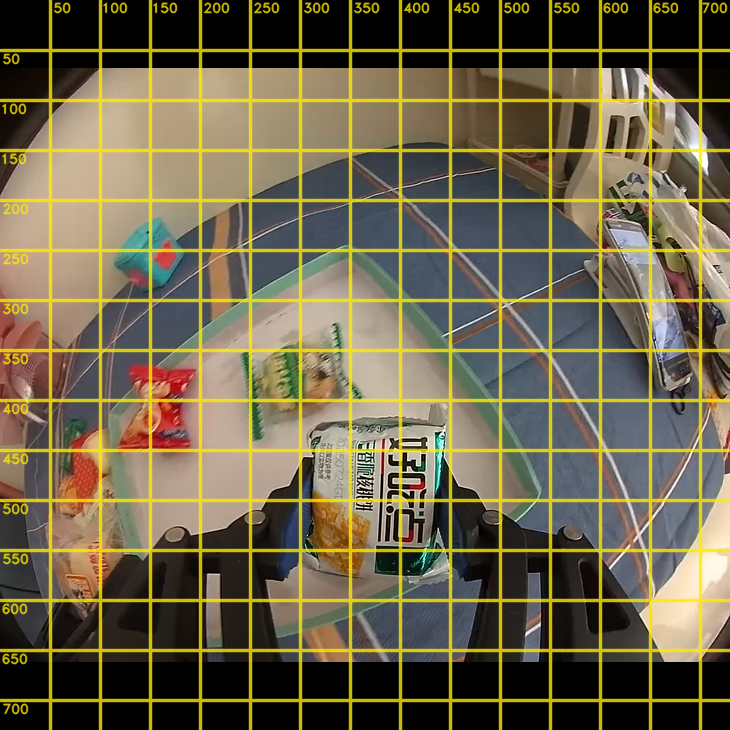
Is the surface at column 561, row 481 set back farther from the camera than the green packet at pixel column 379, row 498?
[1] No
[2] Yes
[2]
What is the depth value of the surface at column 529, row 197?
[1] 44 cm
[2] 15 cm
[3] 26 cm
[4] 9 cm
[3]
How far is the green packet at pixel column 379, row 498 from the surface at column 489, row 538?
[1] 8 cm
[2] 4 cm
[2]
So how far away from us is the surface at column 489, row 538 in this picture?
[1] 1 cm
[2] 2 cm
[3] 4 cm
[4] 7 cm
[4]
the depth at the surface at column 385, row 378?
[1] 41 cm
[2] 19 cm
[2]
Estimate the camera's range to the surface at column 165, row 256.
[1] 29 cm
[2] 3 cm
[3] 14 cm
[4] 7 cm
[1]
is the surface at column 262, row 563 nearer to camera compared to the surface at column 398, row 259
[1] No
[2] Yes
[2]
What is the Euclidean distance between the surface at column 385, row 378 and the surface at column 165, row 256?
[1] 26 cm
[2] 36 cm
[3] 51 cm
[2]
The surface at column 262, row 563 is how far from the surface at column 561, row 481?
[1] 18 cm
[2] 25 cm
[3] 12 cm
[1]
